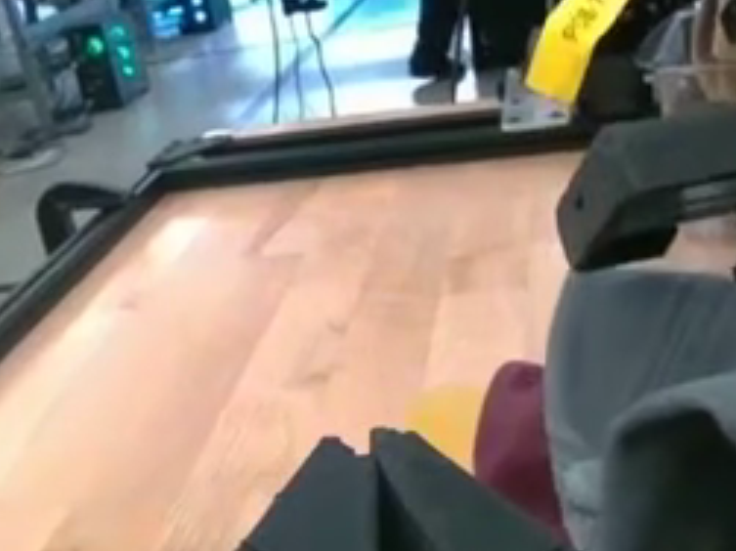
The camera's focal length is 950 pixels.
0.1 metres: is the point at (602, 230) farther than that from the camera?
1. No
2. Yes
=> 2.
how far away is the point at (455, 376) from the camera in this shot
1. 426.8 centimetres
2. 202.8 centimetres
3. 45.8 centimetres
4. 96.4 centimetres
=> 3.
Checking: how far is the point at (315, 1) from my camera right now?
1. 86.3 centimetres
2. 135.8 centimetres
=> 2.
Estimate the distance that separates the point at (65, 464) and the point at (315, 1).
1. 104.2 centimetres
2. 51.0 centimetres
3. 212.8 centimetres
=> 1.
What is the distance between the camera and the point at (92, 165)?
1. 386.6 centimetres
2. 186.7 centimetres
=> 1.
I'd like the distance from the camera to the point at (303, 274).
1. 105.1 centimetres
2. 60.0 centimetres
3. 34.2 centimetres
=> 2.
